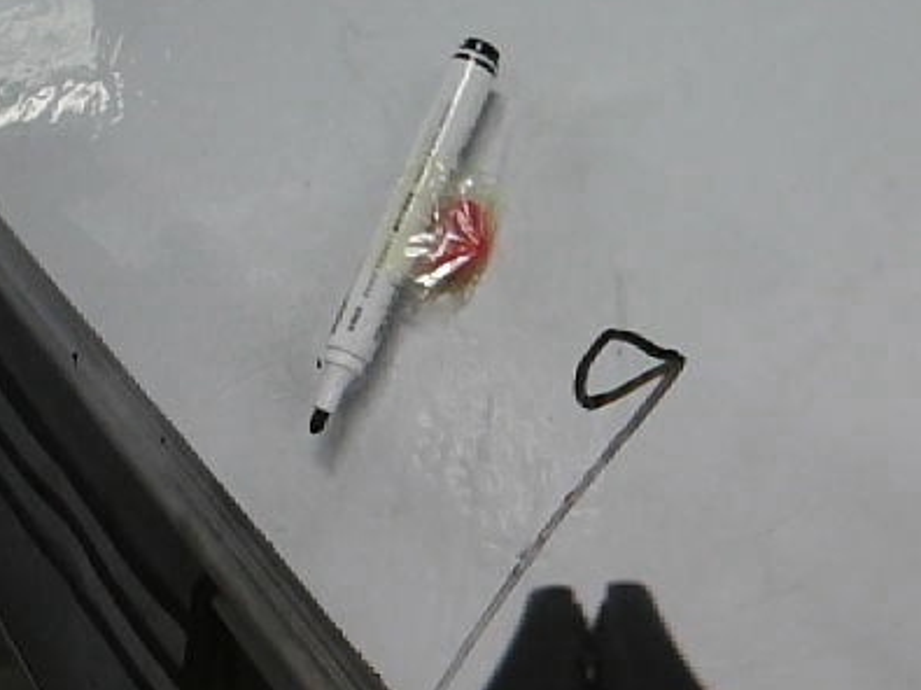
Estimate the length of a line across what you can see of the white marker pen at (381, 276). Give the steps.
Real size: about 14.1 cm
Edge pixels: (312, 433), (485, 43)
Size in the image = sqrt((485 - 312)^2 + (433 - 43)^2) = 427 px
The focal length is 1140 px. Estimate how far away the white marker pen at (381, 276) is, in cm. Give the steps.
Depth = focal length * real size / size in the image = 1140 * 14.1 / 427 = 37.6 cm
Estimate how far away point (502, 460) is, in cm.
33.7
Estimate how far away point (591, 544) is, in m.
0.32
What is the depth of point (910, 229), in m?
0.31
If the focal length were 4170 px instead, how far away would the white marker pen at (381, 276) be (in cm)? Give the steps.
Depth = focal length * real size / size in the image = 4170 * 14.1 / 427 = 137.7 cm
